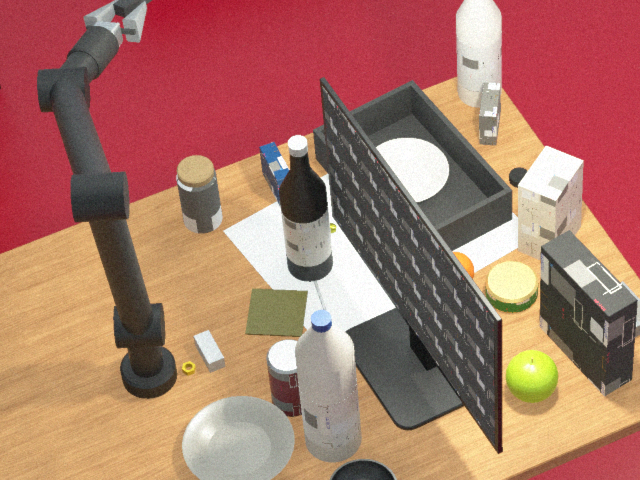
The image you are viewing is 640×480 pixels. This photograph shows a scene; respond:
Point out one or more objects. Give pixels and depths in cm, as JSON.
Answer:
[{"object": "tile", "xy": [276, 312], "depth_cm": 377.4}, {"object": "box", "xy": [489, 114], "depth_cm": 392.2}]

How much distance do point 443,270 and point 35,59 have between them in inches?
79.70

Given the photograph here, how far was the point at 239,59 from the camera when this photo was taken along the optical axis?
5108mm

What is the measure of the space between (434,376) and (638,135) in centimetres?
139.5

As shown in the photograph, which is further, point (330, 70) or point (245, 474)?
point (330, 70)

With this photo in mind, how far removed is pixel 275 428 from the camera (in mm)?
3623

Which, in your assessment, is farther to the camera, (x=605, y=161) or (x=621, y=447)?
(x=605, y=161)

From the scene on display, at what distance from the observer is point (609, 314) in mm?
3477

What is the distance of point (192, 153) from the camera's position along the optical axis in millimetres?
4944

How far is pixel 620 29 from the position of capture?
5094 mm

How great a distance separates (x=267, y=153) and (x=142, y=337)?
474 millimetres

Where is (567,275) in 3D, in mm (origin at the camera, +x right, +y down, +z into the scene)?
(375, 54, 3533)

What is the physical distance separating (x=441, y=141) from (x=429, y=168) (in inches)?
2.27

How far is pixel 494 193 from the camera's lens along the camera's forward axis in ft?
12.667

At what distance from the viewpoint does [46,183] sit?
4.917m

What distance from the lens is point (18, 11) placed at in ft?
17.208

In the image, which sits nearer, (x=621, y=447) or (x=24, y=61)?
(x=621, y=447)

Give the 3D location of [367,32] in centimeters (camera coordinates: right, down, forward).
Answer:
(10.5, -45.7, 513.6)
